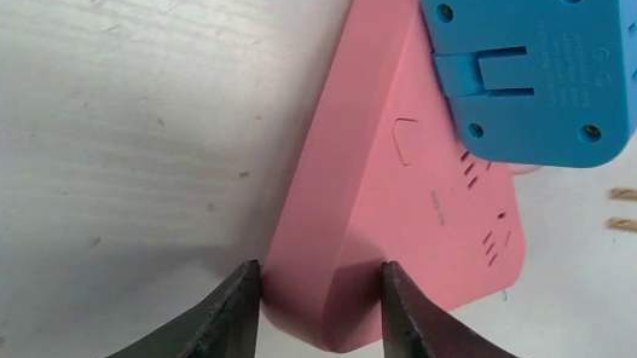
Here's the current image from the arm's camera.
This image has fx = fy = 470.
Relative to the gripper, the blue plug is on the right.
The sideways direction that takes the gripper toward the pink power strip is right.
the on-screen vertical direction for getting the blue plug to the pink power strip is down
